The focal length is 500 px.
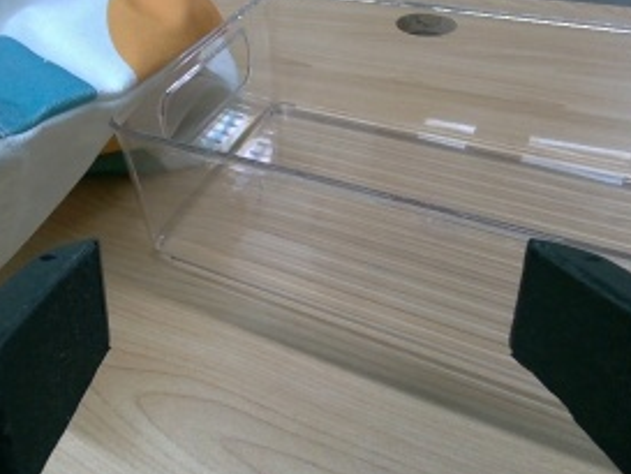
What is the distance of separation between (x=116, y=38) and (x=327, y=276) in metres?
0.136

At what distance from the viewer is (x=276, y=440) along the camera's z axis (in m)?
0.182

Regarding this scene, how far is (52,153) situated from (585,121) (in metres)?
0.308

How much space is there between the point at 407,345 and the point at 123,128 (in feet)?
0.471

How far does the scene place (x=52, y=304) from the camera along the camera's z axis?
0.073 meters

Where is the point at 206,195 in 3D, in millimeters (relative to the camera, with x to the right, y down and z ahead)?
(-48, -18, 215)

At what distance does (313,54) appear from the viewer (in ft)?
1.294

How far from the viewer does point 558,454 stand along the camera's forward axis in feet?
0.599

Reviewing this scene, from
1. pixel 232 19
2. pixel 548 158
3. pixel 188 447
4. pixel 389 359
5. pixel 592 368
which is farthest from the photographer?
pixel 548 158

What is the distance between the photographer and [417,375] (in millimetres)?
202

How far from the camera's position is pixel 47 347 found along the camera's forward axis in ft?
0.235

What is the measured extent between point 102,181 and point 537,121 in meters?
0.271

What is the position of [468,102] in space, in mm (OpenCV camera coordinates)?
(100, -89, 343)

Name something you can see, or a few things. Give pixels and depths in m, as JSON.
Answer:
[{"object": "tray", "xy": [472, 174], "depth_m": 0.292}]

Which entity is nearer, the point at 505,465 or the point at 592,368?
the point at 592,368

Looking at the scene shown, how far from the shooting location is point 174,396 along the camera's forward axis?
19.3 centimetres

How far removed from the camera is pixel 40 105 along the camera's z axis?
156mm

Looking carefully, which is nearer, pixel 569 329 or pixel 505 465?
pixel 569 329
